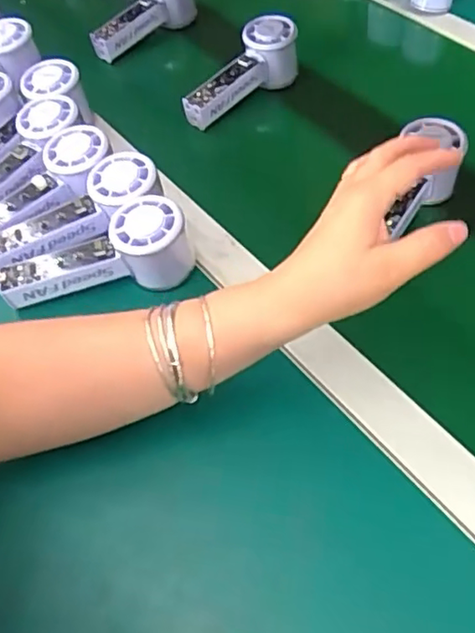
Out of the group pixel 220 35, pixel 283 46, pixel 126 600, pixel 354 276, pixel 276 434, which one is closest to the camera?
pixel 354 276

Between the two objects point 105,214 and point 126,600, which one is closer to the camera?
point 126,600

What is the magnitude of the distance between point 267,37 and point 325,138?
0.12 metres

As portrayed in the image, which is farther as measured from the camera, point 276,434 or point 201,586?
point 276,434

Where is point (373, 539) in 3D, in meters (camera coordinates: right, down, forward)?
(0.085, 0.138, 0.396)

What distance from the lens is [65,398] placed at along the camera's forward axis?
1.288 feet

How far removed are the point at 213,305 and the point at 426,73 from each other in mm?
588

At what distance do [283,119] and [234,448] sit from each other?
0.40 meters

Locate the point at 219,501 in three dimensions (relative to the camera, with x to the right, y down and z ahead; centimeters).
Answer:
(-1.1, 11.9, 41.5)

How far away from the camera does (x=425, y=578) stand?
1.252ft

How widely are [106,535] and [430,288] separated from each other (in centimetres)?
32.5

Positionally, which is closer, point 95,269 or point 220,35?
point 95,269

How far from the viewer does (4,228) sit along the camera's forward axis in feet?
1.73

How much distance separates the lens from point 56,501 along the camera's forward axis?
41.7 cm

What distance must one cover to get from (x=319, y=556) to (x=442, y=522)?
0.261 ft

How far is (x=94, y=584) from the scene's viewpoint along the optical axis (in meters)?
0.39

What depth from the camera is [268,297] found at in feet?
1.23

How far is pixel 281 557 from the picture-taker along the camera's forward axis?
39.8 cm

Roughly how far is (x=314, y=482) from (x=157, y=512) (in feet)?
0.34

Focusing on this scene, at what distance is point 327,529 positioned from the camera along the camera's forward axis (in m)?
0.40

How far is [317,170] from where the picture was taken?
0.70m

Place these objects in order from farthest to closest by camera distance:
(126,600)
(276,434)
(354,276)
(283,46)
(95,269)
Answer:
(283,46), (95,269), (276,434), (126,600), (354,276)

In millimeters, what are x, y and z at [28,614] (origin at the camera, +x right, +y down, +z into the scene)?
(-122, 174, 387)
